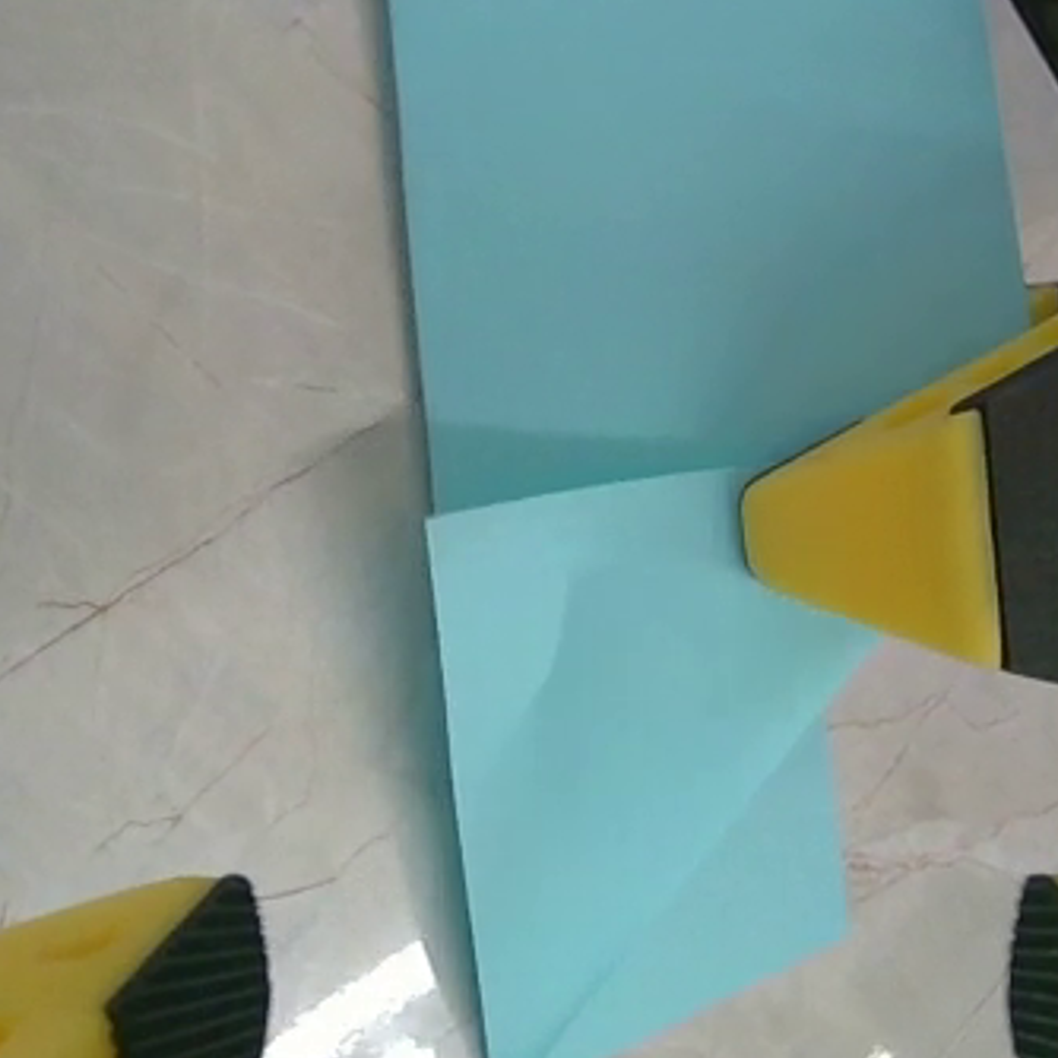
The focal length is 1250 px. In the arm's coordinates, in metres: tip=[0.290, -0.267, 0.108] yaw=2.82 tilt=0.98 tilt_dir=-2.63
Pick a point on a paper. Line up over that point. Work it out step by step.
Paper: at (711, 220)
Spot straight below the gripper: (119, 861)
Offset right in the picture: about 0.073 m
Offset up in the picture: about 0.097 m
Picture right, in the arm's axes = (cos(yaw), sin(yaw)) = (cos(2.82), sin(2.82)) = (-0.949, 0.316)
Picture up, in the arm's axes = (-sin(yaw), cos(yaw)) = (-0.316, -0.949)
Move = offset right * picture right + offset up * picture up = 0.073 * (-0.949, 0.316) + 0.097 * (-0.316, -0.949) = (-0.100, -0.069) m
Target = tip + move = (0.290, -0.267) + (-0.100, -0.069) = (0.190, -0.336) m
Distance to move = sqrt((-0.100)^2 + (-0.069)^2) = 0.121 m
Already lined up (within 0.02 m)? 0.121 >= 0.02, so no
